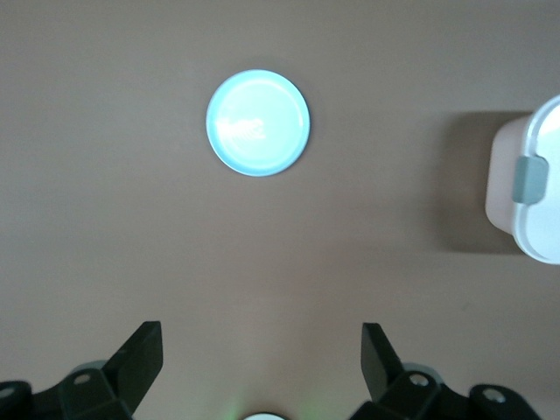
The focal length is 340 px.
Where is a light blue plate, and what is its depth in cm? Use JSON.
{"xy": [257, 115], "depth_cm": 61.6}
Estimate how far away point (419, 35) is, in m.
0.583
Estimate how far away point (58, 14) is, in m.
0.617
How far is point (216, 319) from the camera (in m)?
0.693
